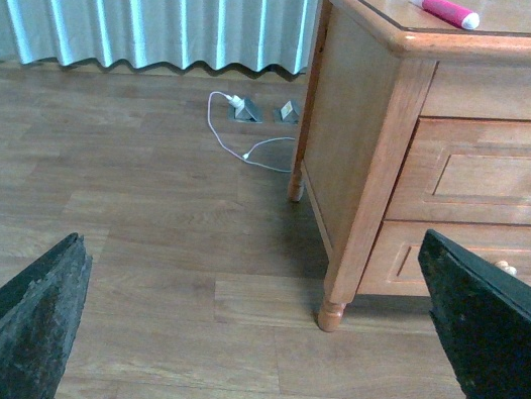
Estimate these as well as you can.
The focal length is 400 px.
### Seen from my wrist camera, is the pink marker above or below my line, and how far?
up: 4 mm

### Determine the axial distance between the fingertips and the pink marker.
(A) 719 mm (B) 1496 mm (C) 345 mm (D) 166 mm
C

### Find the left/right offset of the pink marker relative to the tips of the gripper.
(A) left: 238 mm (B) right: 238 mm
B

